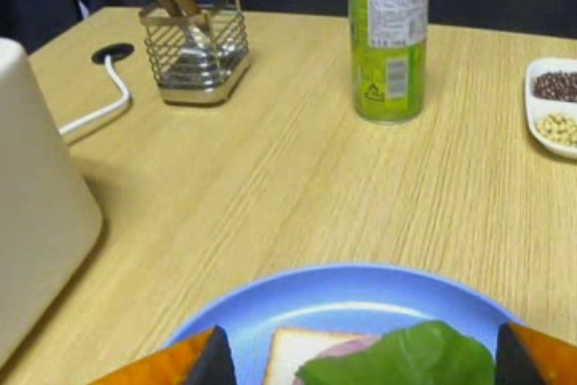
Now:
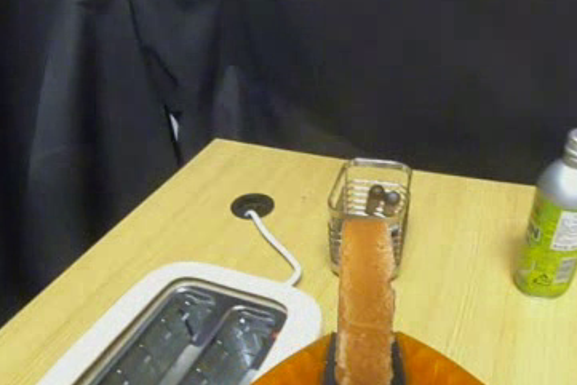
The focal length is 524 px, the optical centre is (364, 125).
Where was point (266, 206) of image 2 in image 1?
[124, 53]
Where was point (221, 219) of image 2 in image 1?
[77, 68]
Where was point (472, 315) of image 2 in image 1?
[294, 137]
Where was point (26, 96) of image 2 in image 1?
out of view
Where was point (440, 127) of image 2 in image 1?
out of view
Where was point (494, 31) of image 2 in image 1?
out of view
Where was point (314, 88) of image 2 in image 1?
out of view
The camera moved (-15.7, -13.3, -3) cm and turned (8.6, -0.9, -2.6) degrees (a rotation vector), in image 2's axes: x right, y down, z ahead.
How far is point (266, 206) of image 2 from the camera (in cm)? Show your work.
Same point in image 1: (124, 53)
Lens distortion: too large to triangulate
Depth by eye ~ 62.6 cm
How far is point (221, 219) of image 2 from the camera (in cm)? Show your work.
Same point in image 1: (77, 68)
Lens distortion: too large to triangulate
Depth by eye ~ 59.7 cm
